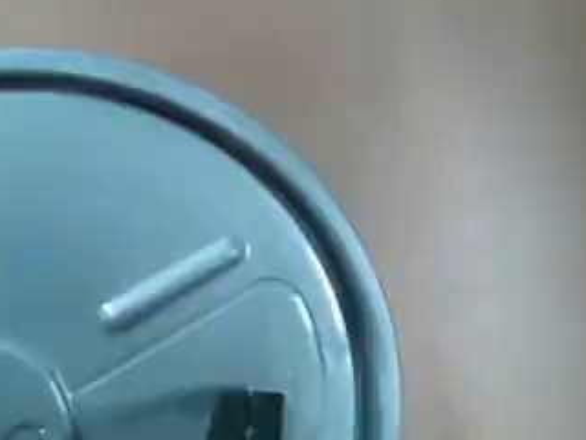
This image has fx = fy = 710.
depth to the spot at pixel (77, 66): 17cm
farther one between the spot at pixel (389, 376) and the spot at pixel (473, 140): the spot at pixel (473, 140)
closest between the spot at pixel (213, 272) and the spot at pixel (370, 63): the spot at pixel (213, 272)
est. distance the spot at pixel (77, 66) to the spot at pixel (407, 406): 29cm
the spot at pixel (127, 195) camera distance: 17cm
direct distance the spot at pixel (213, 272)–the spot at pixel (127, 195): 3cm
distance from camera to the spot at pixel (407, 406): 40cm
Euclidean distance the spot at pixel (389, 376) to the spot at pixel (370, 63): 24cm
